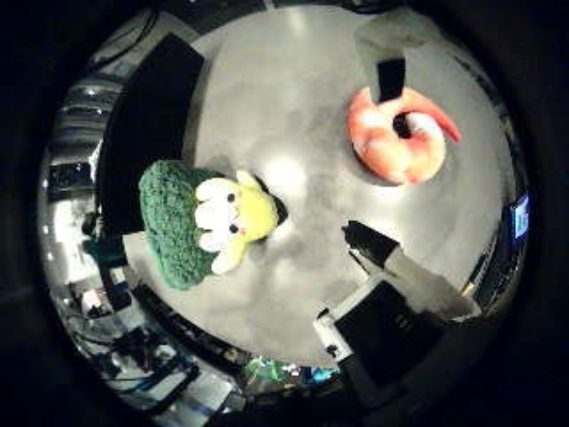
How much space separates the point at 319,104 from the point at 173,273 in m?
0.25

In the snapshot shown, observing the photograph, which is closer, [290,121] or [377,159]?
[377,159]

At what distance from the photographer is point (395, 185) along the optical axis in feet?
0.40

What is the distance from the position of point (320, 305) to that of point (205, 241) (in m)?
0.17

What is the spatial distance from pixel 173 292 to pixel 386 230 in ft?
1.52

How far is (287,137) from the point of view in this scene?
0.489 ft

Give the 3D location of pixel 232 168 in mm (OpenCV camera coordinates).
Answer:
(-68, -58, 171)

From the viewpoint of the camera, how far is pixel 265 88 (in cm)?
14.9

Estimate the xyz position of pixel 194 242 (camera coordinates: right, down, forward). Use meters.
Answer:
(-0.090, 0.033, 0.122)

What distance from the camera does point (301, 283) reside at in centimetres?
16.0

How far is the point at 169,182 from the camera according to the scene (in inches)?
4.01

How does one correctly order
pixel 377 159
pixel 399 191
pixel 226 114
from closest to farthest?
pixel 377 159, pixel 399 191, pixel 226 114

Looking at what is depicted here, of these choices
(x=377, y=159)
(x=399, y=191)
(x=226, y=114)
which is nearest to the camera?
(x=377, y=159)

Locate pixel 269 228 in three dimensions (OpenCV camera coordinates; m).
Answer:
(-0.013, 0.018, 0.132)

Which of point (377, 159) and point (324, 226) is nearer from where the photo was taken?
point (377, 159)

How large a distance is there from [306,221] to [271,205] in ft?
0.16

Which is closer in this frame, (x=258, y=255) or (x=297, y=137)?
(x=297, y=137)

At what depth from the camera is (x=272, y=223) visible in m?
0.13

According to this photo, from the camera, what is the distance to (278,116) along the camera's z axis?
14.9cm

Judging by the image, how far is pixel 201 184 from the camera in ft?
0.42

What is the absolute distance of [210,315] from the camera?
0.22 meters

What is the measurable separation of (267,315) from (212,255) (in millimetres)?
136
